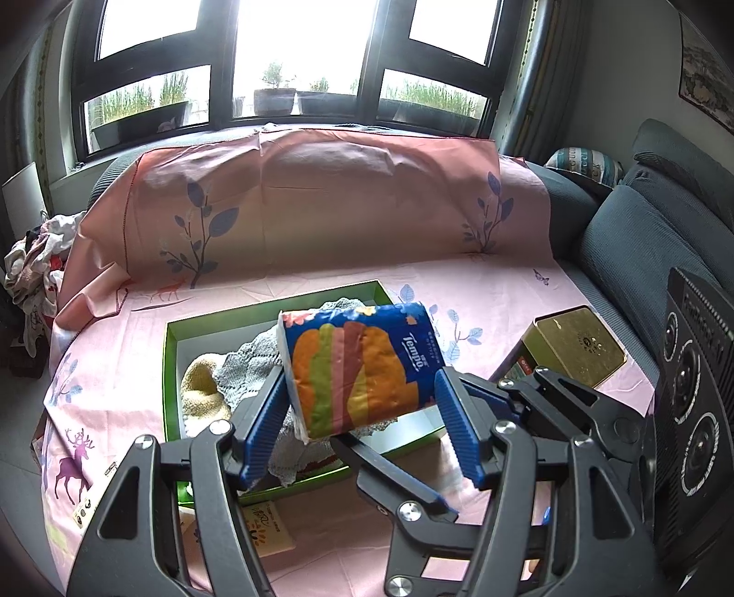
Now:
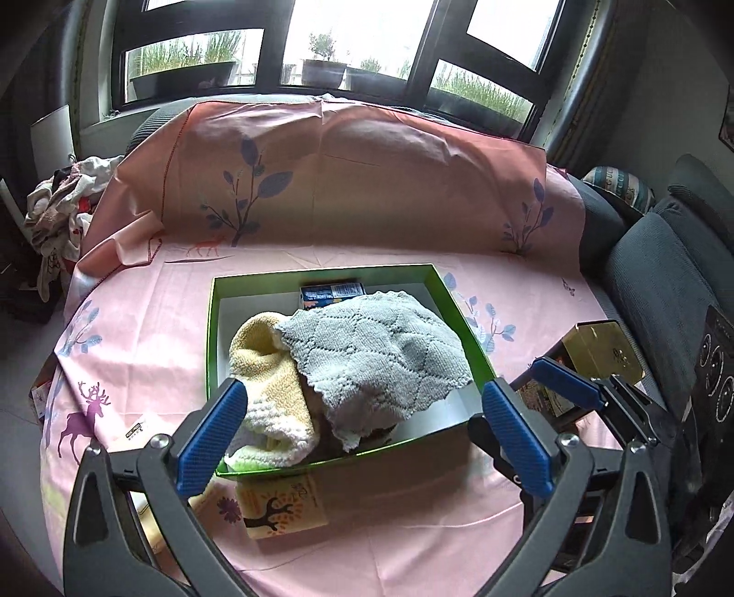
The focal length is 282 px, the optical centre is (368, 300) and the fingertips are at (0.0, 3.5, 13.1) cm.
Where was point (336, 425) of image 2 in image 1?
[270, 463]
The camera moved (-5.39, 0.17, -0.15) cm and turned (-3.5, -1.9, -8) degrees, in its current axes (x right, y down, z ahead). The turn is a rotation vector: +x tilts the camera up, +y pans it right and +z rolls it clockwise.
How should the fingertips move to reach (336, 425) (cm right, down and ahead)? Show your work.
In image 1: (270, 463)
Lens distortion: too large to triangulate
Depth ≈ 18.2 cm
Right of the camera ≈ -2.2 cm
Down from the camera ≈ 8.7 cm
Offset = (right, down, depth) − fingertips = (-2.2, 8.7, 18.2) − (0.0, 3.5, 13.1) = (-2.2, 5.2, 5.1) cm
Would the fingertips close on that exact spot? no
